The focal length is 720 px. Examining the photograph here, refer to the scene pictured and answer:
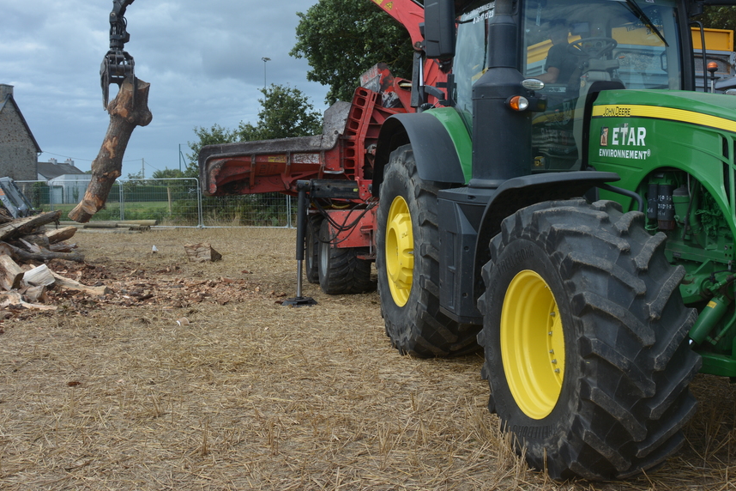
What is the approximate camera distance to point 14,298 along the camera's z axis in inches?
297

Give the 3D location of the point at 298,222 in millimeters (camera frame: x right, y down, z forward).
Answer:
(-739, -243, 7591)

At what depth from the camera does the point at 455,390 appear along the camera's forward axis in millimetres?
4468

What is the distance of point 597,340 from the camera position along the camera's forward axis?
2711mm

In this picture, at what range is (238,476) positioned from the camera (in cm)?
327

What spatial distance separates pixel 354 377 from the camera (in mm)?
4816

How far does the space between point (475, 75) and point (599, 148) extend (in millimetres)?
1150

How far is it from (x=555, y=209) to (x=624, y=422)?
36.7 inches

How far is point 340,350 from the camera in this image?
18.4 ft

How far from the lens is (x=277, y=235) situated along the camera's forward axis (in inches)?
697

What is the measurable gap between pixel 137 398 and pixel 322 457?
1547mm

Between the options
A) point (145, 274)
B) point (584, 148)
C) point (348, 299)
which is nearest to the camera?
point (584, 148)

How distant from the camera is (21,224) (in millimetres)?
9631

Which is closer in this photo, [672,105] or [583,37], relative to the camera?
[672,105]

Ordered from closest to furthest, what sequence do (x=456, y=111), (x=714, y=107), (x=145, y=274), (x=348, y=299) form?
(x=714, y=107), (x=456, y=111), (x=348, y=299), (x=145, y=274)

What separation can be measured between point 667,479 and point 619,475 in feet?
1.23

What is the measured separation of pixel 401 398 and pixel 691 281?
6.13 ft

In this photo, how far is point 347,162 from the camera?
819cm

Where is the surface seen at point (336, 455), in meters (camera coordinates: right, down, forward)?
(-0.15, 1.00, 3.48)

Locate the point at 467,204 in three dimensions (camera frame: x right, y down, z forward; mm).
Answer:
(572, -237, 4142)

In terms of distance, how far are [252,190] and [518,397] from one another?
6337 millimetres

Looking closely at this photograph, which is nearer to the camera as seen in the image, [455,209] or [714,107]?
[714,107]
